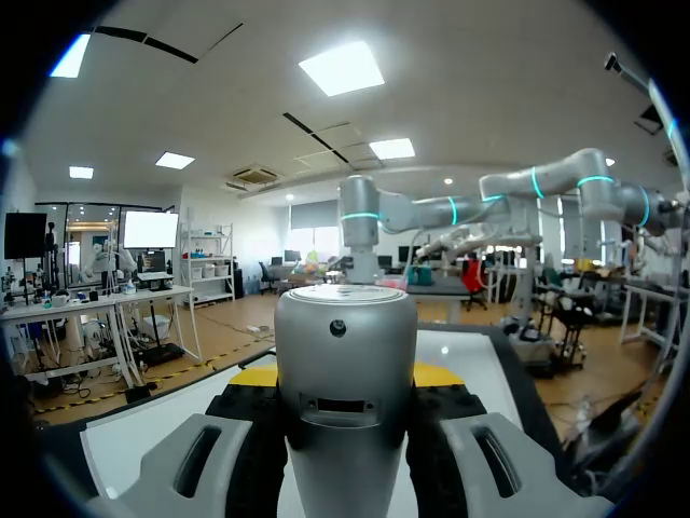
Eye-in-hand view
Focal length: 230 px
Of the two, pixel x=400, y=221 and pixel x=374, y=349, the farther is pixel x=400, y=221.
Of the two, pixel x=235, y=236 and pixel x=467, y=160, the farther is pixel x=235, y=236.
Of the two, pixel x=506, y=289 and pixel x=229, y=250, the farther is pixel x=229, y=250.
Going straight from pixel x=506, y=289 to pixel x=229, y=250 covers 6.23 meters.
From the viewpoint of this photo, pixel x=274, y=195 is 4.99 meters away.
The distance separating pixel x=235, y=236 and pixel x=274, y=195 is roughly 1.35 meters.
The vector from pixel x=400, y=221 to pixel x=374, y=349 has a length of 0.58 meters.
